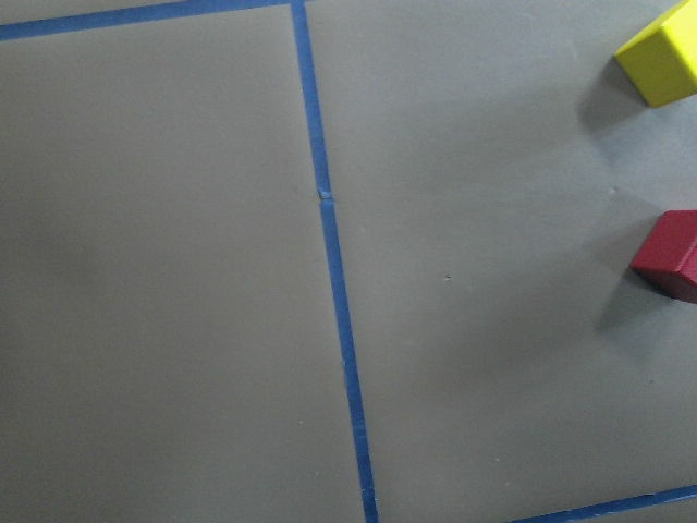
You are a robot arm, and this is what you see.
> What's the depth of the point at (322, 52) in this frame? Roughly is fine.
From where the picture was taken, the point at (322, 52) is about 34 centimeters away.
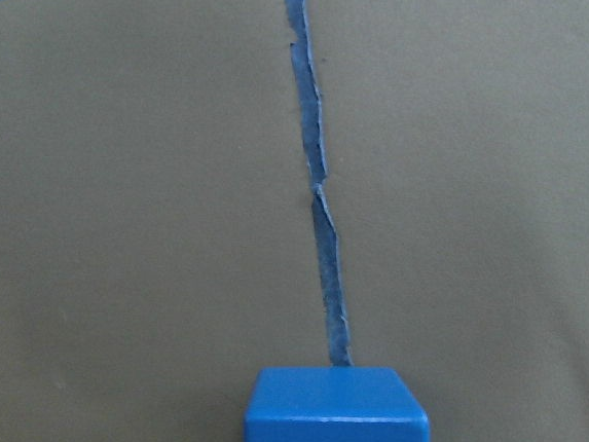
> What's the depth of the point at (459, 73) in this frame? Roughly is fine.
From where the picture was taken, the point at (459, 73) is about 18 centimeters away.
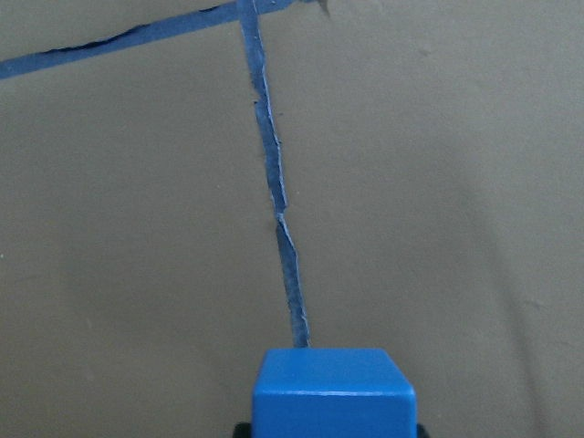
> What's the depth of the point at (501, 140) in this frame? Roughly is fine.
From where the picture was taken, the point at (501, 140) is about 19 centimeters away.
